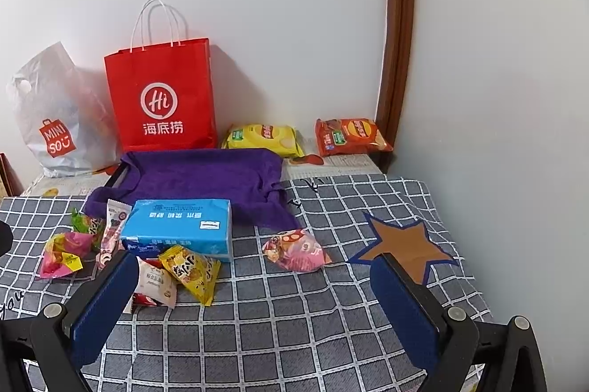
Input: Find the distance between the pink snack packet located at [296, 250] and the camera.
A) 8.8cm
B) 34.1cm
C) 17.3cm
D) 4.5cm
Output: B
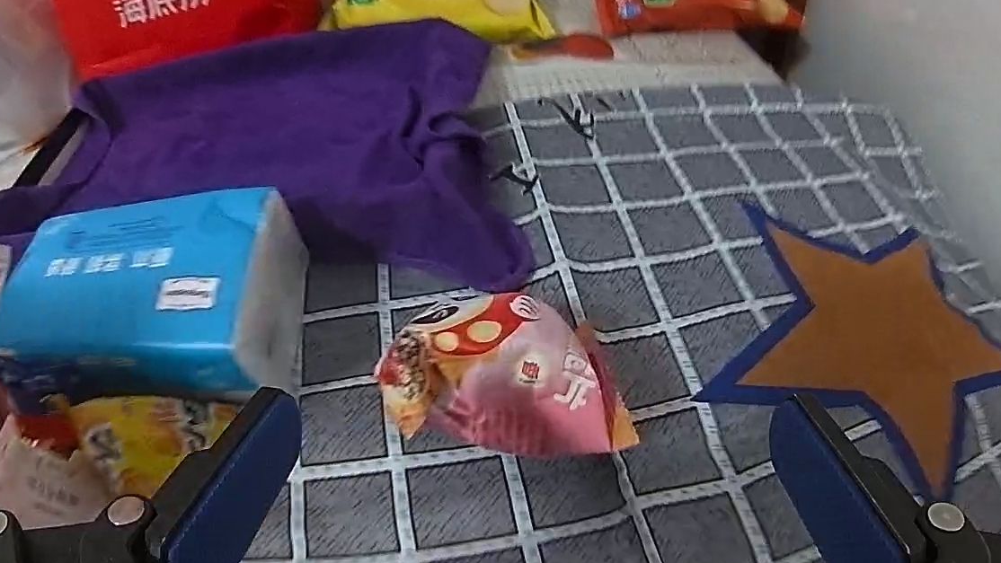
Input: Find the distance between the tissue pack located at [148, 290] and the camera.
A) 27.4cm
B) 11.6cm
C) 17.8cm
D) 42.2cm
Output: C
